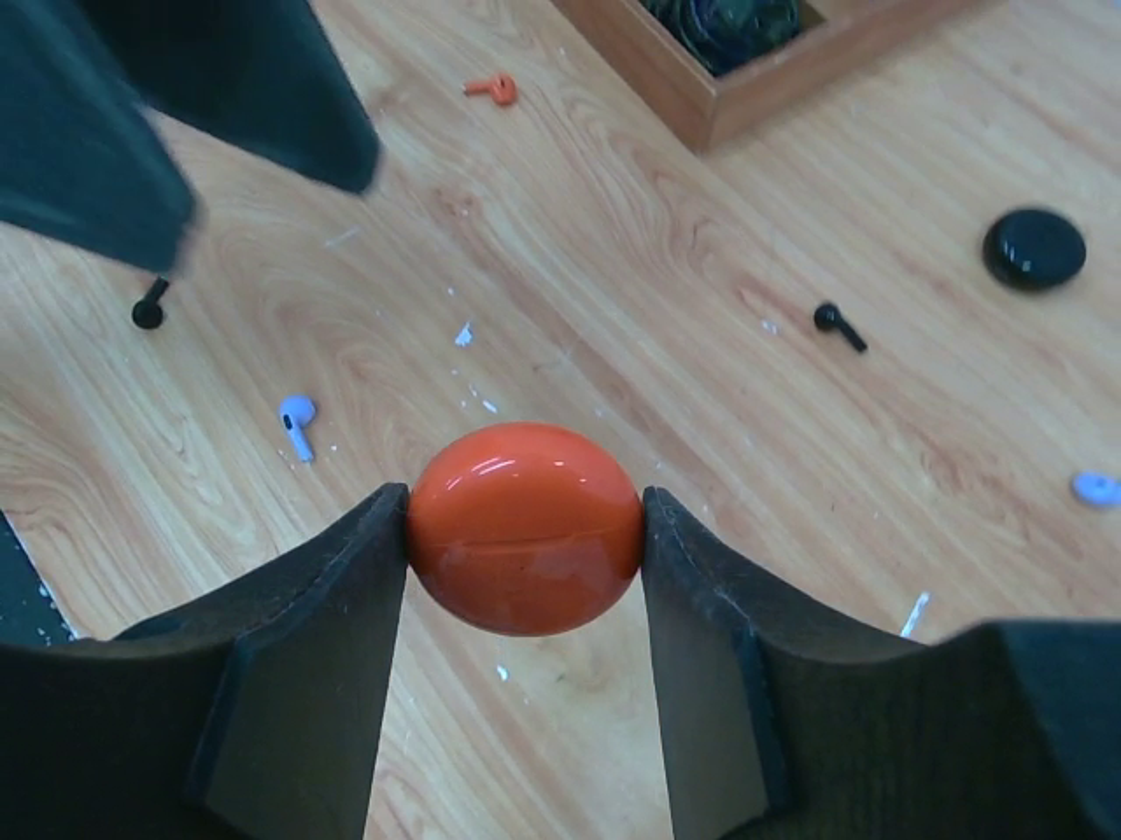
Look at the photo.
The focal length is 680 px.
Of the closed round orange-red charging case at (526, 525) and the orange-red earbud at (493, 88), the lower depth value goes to the closed round orange-red charging case.
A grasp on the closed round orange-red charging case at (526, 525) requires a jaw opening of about 4.5 centimetres.
